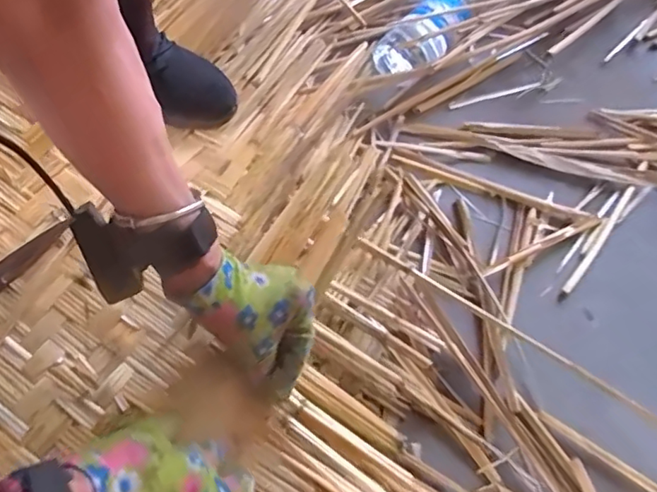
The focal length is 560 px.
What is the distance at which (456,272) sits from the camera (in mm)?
575

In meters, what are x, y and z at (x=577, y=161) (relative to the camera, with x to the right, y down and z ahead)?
(0.270, -0.099, 0.663)

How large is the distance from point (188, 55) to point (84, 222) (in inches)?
10.40

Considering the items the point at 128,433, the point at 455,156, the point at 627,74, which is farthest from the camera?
the point at 627,74

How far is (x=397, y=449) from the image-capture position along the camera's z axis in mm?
486

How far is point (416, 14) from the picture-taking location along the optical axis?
63.6 centimetres

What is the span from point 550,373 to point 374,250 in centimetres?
18.6

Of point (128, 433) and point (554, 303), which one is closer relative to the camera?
point (128, 433)

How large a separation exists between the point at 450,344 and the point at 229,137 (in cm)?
28.4

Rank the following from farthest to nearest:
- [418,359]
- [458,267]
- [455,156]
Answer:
[455,156]
[458,267]
[418,359]

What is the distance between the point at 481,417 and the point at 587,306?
0.164m

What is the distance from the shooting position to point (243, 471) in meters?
0.449

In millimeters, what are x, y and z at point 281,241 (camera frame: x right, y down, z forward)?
(-45, -7, 512)

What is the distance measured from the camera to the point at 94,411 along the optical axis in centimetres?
43.6

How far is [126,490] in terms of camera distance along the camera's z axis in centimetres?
33.7

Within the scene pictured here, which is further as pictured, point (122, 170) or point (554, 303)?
point (554, 303)

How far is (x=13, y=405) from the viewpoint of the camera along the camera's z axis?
0.426 meters

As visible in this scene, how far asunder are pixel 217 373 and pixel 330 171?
20.4cm

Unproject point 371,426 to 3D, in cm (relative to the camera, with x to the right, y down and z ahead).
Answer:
(3.1, 14.2, 48.7)

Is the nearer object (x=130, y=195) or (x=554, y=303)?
(x=130, y=195)

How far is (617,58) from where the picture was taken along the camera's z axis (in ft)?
2.508

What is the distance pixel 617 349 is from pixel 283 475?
0.332m

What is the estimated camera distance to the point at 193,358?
1.539 ft
